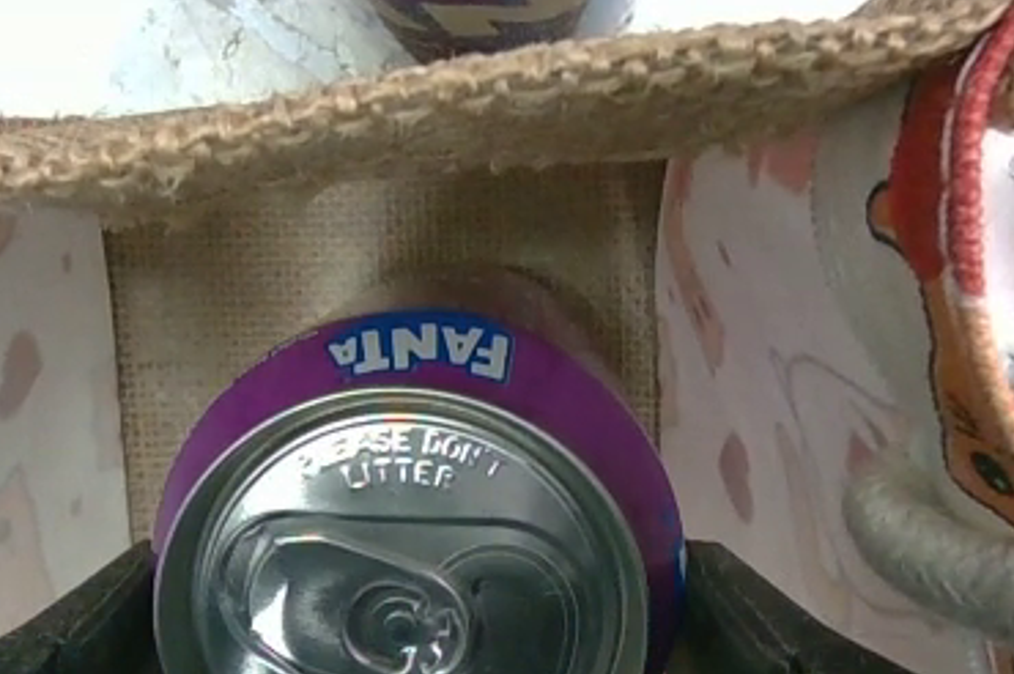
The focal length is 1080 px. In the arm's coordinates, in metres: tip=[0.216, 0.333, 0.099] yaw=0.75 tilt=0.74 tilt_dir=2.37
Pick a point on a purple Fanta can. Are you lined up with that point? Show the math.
Purple Fanta can: pixel (404, 604)
Where the gripper would land, going straight down: (427, 559)
Offset right in the picture ≈ 0.001 m
Offset up in the picture ≈ 0.004 m
Picture right, in the arm's axes = (cos(yaw), sin(yaw)) = (cos(0.75), sin(0.75)) = (0.732, 0.682)
Picture up, in the arm's axes = (-sin(yaw), cos(yaw)) = (-0.682, 0.732)
Move = offset right * picture right + offset up * picture up = 0.001 * (0.732, 0.682) + 0.004 * (-0.682, 0.732) = (-0.002, 0.004) m
Target = tip + move = (0.216, 0.333) + (-0.002, 0.004) = (0.214, 0.337) m
Distance to move = sqrt((-0.002)^2 + 0.004^2) = 0.004 m
Lined up (within 0.02 m)? 0.004 < 0.02, so yes
